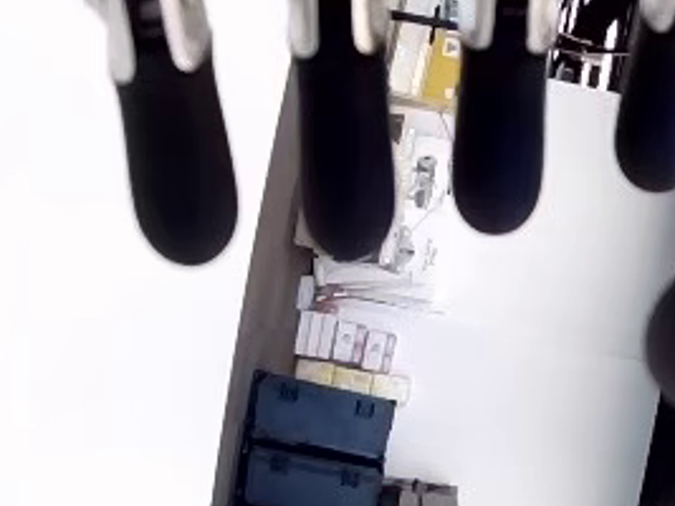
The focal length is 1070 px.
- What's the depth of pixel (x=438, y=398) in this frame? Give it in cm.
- 446.0 cm
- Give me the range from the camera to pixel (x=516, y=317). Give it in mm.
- 4461 mm
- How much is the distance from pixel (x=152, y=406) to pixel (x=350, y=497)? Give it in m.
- 3.399 m
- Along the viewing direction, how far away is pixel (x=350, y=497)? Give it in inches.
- 148.5 in
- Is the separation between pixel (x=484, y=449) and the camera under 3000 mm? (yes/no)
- no
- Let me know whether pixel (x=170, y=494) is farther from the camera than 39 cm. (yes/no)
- yes
